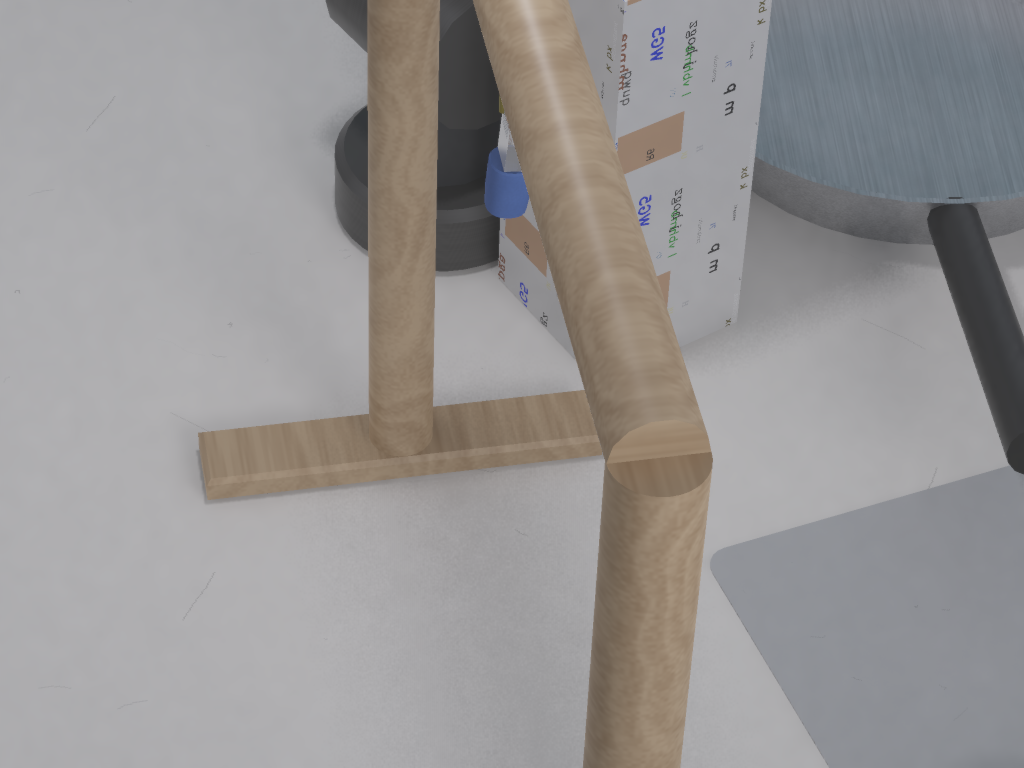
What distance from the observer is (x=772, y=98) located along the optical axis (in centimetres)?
143.8

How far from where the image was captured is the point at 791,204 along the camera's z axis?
1.375 m

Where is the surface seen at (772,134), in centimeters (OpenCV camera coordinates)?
(11.7, -11.2, 142.0)

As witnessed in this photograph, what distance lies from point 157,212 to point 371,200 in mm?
228

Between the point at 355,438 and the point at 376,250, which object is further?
the point at 355,438

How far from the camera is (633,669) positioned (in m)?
0.784

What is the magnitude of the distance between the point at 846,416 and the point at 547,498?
13.3 centimetres

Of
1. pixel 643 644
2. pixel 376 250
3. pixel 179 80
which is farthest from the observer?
pixel 179 80

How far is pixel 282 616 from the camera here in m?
1.213

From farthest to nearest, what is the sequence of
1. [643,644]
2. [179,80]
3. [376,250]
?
[179,80] → [376,250] → [643,644]

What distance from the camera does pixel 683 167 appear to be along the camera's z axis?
4.101 ft

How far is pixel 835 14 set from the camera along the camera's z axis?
1.484 metres

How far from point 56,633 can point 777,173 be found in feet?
1.217

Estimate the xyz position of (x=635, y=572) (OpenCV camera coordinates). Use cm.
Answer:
(3.0, 4.5, 75.9)

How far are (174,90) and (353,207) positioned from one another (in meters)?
0.136

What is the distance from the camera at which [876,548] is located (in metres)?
1.246

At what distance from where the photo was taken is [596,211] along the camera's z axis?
79.2 centimetres

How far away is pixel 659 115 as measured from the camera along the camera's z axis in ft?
4.006

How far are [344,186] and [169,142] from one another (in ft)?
0.343

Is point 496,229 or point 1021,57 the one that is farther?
point 1021,57

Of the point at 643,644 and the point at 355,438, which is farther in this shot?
the point at 355,438

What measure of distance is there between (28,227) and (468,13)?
23.4cm

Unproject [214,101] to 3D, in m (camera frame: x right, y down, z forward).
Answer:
(-0.135, -0.128, 1.431)
